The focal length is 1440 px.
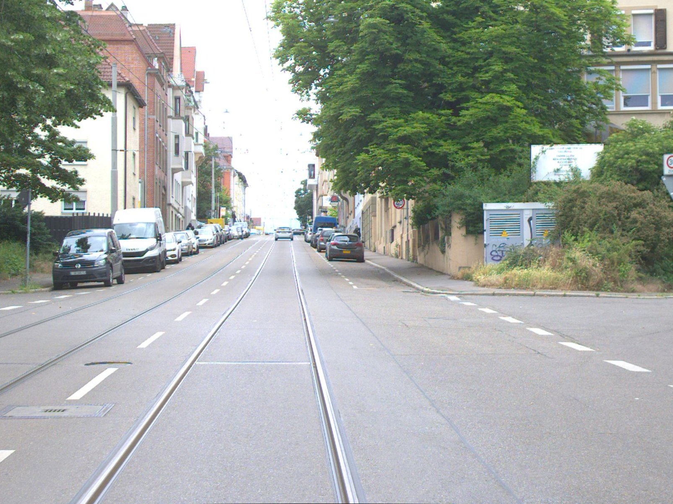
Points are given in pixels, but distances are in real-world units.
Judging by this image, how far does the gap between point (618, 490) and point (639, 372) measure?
8216 mm

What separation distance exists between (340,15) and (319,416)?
149 ft

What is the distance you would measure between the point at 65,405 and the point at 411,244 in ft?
195

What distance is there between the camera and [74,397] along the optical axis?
1332 centimetres

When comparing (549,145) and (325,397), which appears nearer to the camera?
(325,397)

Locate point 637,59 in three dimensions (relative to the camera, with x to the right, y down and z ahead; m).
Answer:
(12.96, -8.27, 62.29)

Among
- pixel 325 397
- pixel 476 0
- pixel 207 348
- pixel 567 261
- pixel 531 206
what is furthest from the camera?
pixel 476 0

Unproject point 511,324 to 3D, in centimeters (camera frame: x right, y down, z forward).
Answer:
(310, 127, 2556)

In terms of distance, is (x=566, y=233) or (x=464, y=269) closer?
(x=566, y=233)

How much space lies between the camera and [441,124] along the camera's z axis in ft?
169

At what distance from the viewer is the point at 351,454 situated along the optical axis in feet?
33.1

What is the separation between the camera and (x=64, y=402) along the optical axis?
1292cm

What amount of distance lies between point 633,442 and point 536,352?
27.9 feet

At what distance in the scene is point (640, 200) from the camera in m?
44.0

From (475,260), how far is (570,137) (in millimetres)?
7514

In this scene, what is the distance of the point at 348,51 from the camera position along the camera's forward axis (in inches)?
2209

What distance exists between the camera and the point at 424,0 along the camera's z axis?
2033 inches

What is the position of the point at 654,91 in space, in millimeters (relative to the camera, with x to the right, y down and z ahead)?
(13696, -6895, 62319)

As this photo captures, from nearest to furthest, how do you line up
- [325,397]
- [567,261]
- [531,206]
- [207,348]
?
[325,397] → [207,348] → [567,261] → [531,206]

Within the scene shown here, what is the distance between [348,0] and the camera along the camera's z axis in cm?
5351

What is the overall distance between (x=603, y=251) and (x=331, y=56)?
17.6m

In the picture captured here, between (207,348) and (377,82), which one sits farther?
(377,82)

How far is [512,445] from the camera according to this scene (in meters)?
10.8
